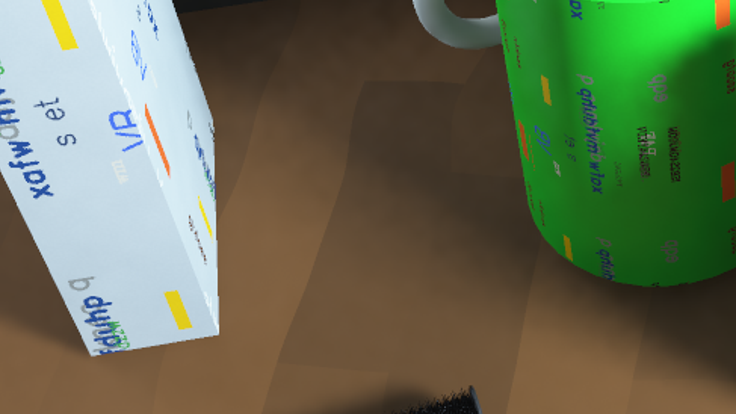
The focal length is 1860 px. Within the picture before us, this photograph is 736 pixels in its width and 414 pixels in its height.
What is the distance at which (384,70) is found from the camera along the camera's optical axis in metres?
0.65

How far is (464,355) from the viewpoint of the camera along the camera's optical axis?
1.846 ft

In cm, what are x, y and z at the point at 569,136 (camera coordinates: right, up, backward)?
(5.7, 2.0, -52.1)

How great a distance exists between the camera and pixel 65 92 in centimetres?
49.9

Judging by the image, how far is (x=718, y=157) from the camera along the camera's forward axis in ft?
1.70

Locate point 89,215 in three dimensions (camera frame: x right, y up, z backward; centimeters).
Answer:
(-7.9, -0.2, -53.6)

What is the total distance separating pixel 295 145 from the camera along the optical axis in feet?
2.07

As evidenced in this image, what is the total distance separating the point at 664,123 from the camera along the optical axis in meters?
0.50

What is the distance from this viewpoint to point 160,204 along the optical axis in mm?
535

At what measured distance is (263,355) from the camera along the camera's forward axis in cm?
57.6
